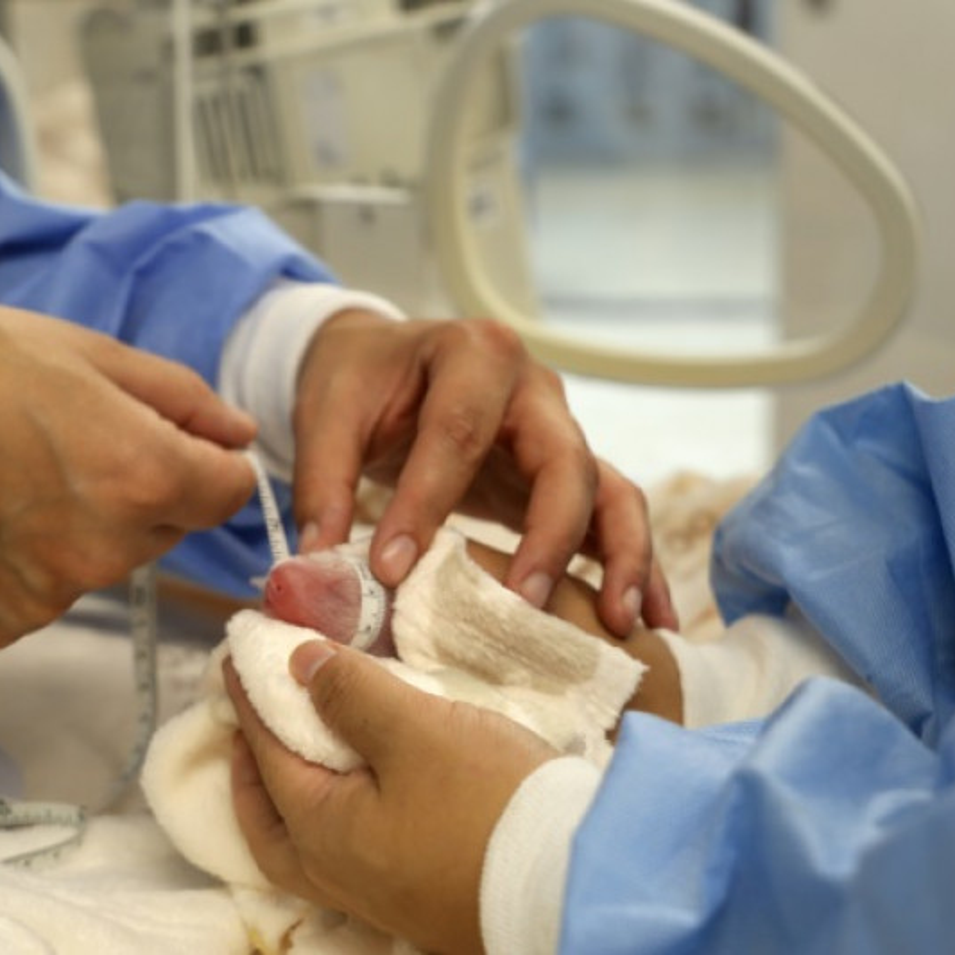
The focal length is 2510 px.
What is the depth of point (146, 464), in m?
0.987
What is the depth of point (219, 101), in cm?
160.0
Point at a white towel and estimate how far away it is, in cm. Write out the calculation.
Position in the image: (432, 660)
Opposite edges: (156, 817), (568, 624)
Apparent span = sqrt((568 - 156)**2 + (817 - 624)**2) = 455 px
Actual span ~ 17.6 cm
Distance from the camera = focal length * actual span / apparent span = 2510 * 17.6 / 455 = 97.1 cm
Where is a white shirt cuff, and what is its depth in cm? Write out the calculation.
Position in the image: (282, 357)
Opposite edges: (257, 448), (318, 283)
Apparent span = sqrt((318 - 257)**2 + (448 - 283)**2) = 176 px
Actual span ~ 8.2 cm
Distance from the camera = focal length * actual span / apparent span = 2510 * 8.2 / 176 = 116.9 cm
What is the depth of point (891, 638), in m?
0.990
